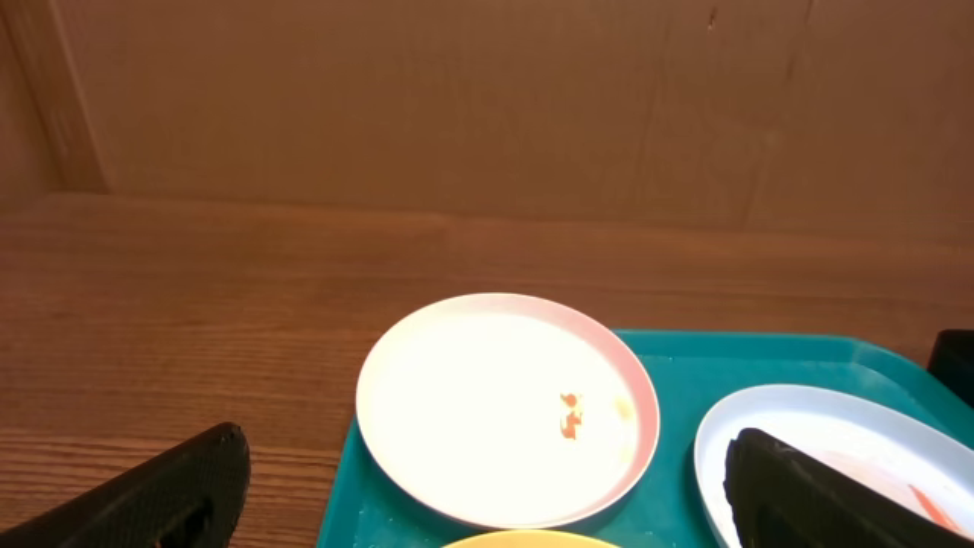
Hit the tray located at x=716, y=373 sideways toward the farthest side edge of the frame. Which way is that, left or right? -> left
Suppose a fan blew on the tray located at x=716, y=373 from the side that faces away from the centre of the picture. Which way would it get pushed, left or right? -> left
